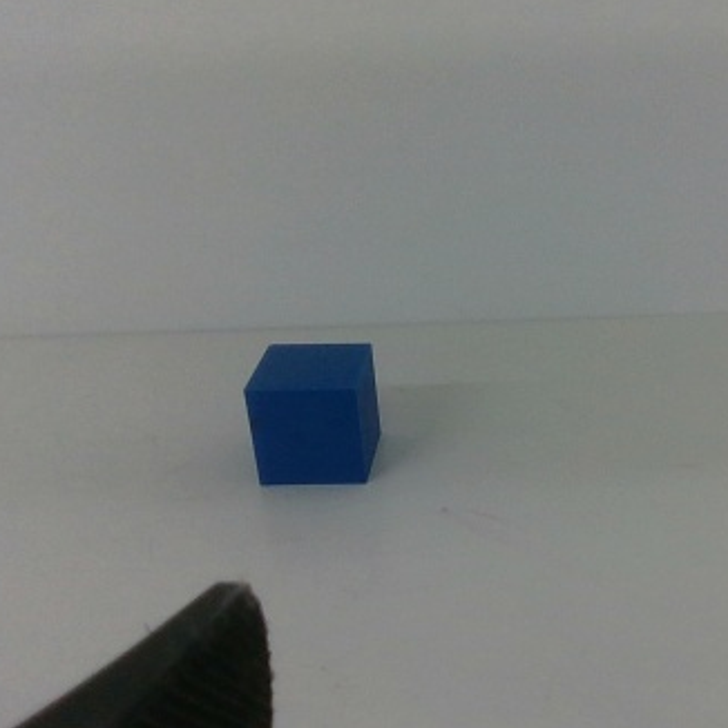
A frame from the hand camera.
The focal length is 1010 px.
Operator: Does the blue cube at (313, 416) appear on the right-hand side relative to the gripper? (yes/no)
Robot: no
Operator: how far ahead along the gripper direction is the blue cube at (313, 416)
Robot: Close to 32.4cm.
